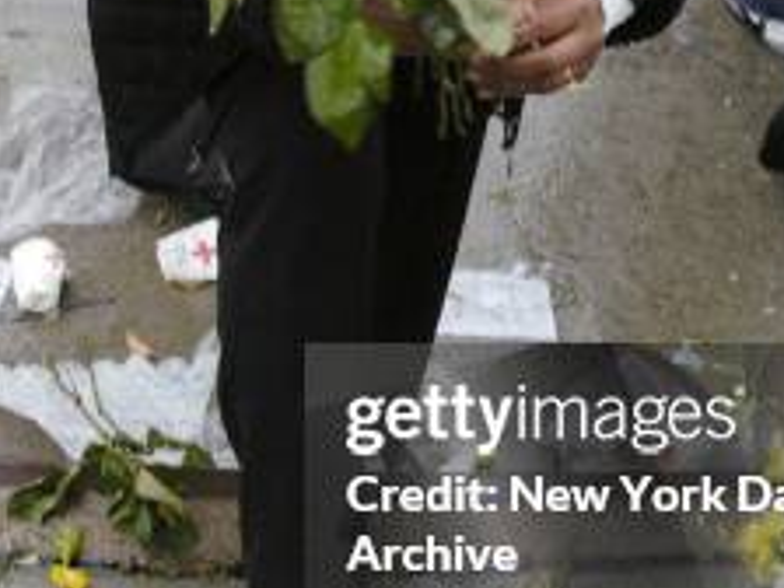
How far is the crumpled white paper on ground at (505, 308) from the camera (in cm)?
332.8
